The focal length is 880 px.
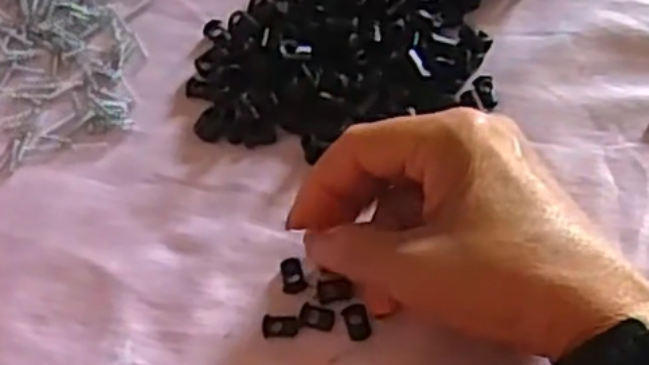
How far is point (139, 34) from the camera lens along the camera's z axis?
42.8cm

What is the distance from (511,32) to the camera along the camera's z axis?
15.71 inches

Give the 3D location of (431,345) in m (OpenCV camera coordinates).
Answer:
(0.042, 0.064, 0.343)

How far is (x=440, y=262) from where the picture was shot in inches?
11.65

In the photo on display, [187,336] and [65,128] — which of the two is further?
[65,128]

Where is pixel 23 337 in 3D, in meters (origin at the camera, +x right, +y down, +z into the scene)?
(-0.122, 0.064, 0.370)

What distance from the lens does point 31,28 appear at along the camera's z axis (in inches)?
17.12

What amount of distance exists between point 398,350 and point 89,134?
172 mm

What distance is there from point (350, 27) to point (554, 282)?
168mm

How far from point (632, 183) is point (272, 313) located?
0.160m

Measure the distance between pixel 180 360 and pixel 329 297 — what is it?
0.211 ft

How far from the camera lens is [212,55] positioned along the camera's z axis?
0.413 m

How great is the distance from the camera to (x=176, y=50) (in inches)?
16.61

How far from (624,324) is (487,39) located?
0.549 feet

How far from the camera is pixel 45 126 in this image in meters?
0.412

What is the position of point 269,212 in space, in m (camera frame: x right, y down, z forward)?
(-0.023, 0.013, 0.379)

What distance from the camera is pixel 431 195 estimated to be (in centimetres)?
30.9

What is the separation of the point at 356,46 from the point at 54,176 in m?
0.145

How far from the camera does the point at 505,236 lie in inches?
11.38
